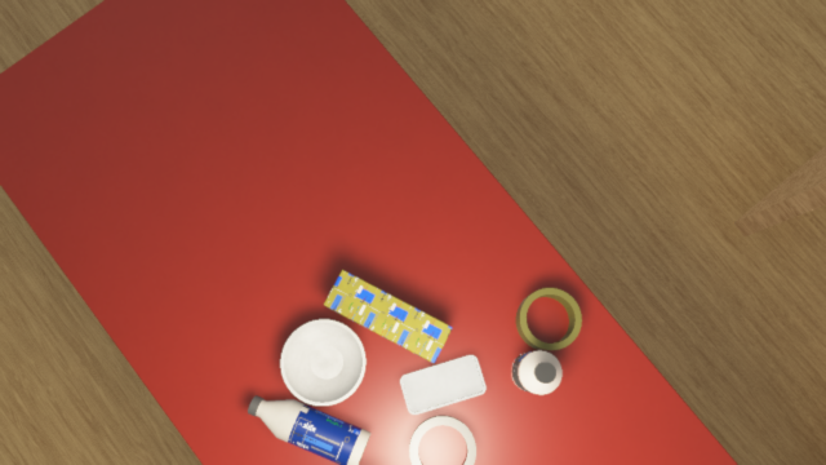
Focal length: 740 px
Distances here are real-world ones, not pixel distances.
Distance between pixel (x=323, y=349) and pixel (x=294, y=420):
12.5 centimetres
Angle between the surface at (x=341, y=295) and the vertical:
90 deg
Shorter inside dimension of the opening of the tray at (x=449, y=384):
5.6 centimetres
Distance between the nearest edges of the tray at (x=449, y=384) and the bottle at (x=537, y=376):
4.4 centimetres
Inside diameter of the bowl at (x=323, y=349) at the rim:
12.0 centimetres
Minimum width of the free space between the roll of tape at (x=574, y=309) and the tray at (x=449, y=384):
7.9 centimetres
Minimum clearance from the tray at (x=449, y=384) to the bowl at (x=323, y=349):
6.5 centimetres
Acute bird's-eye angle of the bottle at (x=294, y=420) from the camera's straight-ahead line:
67 deg
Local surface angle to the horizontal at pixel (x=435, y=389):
0 deg
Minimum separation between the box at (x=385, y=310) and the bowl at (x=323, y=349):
1.2 centimetres
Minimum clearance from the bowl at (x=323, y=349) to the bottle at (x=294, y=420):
1.0 centimetres
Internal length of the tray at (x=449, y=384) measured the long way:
12.0 centimetres
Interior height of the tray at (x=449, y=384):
0.8 centimetres
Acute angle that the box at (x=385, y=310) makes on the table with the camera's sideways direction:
28 deg
